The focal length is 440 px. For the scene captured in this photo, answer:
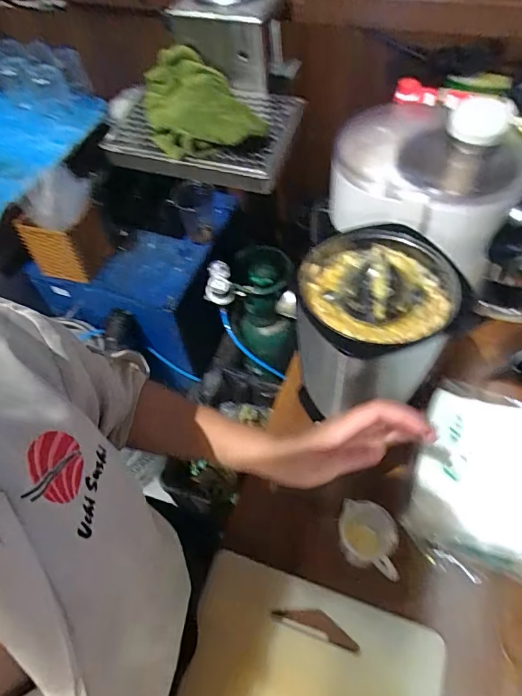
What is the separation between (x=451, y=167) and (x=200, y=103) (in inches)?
12.33

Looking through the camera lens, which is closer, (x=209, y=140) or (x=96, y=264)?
(x=209, y=140)

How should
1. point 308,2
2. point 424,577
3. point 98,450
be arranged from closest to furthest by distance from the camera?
point 98,450 < point 424,577 < point 308,2

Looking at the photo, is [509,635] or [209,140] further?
[209,140]

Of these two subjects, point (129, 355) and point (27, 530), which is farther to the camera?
point (129, 355)

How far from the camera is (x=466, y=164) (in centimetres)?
50.1

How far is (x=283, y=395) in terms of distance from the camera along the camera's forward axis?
627 millimetres

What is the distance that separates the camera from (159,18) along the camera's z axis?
2.332 ft

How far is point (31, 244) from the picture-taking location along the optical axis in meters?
0.928

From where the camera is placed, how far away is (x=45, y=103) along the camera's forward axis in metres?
0.988

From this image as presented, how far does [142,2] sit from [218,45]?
20.2cm

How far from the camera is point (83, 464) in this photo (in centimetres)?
25.9

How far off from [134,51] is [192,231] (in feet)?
1.311

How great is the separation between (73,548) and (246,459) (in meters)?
0.202

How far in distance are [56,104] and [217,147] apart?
0.671m

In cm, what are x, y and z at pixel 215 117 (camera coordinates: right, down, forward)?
(-5.3, -27.2, 52.5)

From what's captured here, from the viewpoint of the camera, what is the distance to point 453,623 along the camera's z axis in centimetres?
45.9

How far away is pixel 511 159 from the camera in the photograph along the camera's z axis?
48.8cm

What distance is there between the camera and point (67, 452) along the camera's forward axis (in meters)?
0.252

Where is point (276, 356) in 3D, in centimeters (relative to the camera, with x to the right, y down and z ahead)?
(3.8, 2.1, 109.8)

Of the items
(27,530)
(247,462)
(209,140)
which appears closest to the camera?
(27,530)

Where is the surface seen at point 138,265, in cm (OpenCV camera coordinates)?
(-28.5, -19.2, 103.4)
